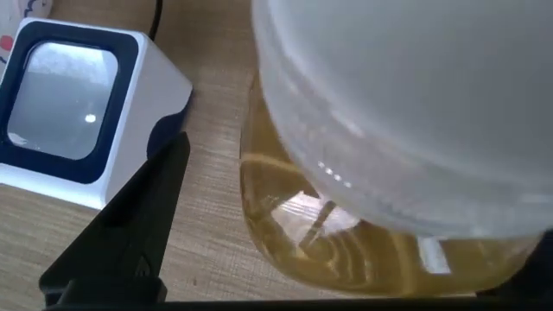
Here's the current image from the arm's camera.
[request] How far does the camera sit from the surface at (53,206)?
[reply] 24.3 cm
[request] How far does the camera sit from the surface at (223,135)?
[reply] 25.3 cm
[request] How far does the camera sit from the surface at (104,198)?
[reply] 18.2 cm
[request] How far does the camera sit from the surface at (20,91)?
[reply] 20.2 cm
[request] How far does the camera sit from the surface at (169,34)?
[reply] 29.2 cm
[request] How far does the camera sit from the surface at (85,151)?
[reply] 18.8 cm
